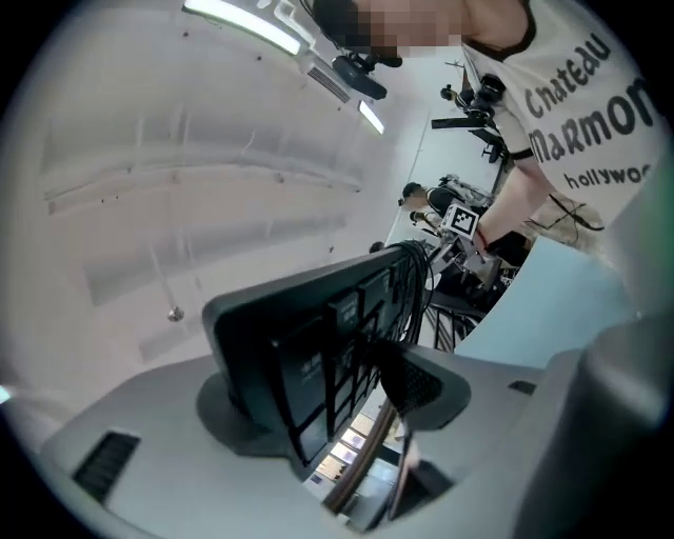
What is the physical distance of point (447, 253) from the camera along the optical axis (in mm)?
307

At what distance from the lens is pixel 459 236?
289mm

